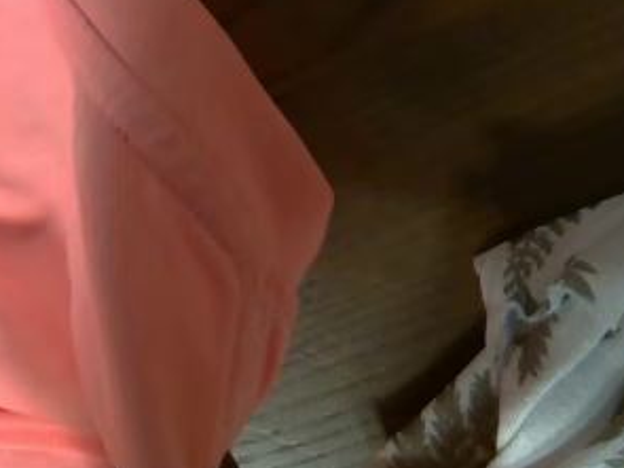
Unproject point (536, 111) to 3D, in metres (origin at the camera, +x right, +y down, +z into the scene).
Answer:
(0.051, -0.029, 0.176)

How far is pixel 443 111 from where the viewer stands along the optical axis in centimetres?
17.7

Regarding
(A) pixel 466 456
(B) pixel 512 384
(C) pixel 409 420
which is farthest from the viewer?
(C) pixel 409 420

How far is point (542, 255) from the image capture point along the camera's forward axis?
16.4 cm

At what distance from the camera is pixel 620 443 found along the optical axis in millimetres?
126

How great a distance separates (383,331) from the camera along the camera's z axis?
0.595ft

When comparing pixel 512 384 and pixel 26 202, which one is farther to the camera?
pixel 26 202

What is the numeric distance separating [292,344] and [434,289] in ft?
0.126

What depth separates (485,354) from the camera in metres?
0.166

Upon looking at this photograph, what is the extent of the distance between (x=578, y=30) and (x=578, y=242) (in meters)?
0.052

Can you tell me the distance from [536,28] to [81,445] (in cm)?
15.2

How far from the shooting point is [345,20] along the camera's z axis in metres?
0.178

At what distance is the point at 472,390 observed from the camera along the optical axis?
16.4 centimetres

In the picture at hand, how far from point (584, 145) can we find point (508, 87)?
0.022 metres

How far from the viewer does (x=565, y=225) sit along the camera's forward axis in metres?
0.168

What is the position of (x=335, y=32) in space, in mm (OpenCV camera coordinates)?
(5, -50, 178)

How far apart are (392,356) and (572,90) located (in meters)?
0.076

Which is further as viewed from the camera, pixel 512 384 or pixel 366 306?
pixel 366 306

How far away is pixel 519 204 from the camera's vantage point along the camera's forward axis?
178 mm

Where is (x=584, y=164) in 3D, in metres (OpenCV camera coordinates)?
(0.062, -0.016, 0.176)

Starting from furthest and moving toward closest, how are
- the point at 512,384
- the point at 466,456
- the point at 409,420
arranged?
the point at 409,420 > the point at 466,456 > the point at 512,384

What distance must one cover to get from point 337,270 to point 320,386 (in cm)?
3.1
